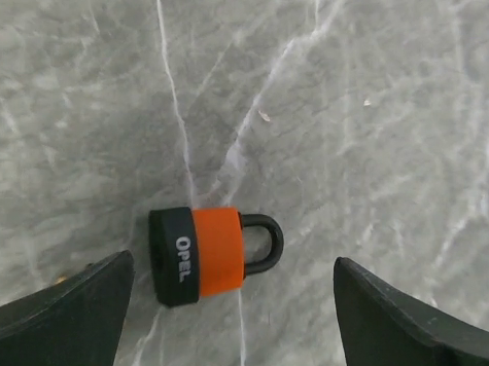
(1) Determine whether the orange padlock @ x=211, y=258 is within 60 mm of the end-effector fingertips. (yes/no)
Solution: yes
